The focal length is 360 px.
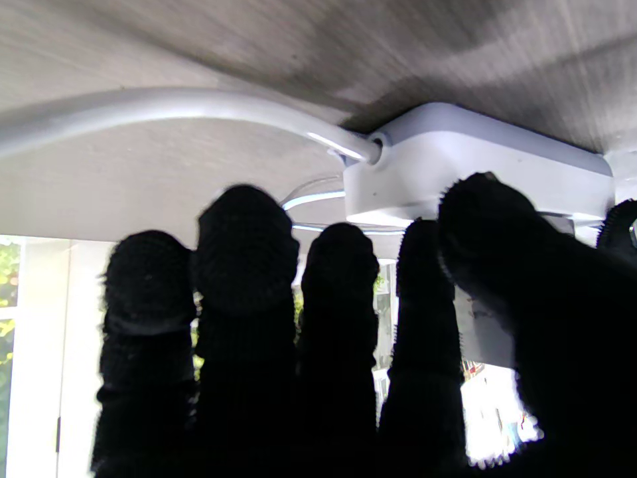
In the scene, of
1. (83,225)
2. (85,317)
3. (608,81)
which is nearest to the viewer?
(608,81)

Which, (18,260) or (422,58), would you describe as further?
(18,260)

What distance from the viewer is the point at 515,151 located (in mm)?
116

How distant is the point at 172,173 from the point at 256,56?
0.348 feet

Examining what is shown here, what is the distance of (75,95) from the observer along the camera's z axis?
0.287ft

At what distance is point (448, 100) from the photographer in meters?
0.10

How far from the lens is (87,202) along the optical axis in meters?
0.22

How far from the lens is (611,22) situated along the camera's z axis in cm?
7.0

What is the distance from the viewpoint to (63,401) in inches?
15.33

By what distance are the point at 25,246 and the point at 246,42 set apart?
417mm

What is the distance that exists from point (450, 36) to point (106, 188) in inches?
7.30

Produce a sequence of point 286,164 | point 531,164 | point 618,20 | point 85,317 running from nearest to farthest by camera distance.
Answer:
1. point 618,20
2. point 531,164
3. point 286,164
4. point 85,317

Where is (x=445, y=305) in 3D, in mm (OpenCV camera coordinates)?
(41, 22, 122)

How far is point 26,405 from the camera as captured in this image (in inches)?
14.23

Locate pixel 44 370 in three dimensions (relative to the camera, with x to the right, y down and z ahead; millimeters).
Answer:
(-297, 142, 375)

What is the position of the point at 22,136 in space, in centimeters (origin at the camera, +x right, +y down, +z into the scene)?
(-5.1, -1.8, 5.9)

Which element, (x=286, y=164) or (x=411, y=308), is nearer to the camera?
(x=411, y=308)

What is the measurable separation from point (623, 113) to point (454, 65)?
64 mm

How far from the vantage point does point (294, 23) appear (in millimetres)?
67

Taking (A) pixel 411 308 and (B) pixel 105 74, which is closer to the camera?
(B) pixel 105 74

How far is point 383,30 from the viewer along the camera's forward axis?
6.9 cm

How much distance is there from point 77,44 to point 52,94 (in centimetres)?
2.7

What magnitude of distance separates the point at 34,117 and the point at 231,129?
62 mm
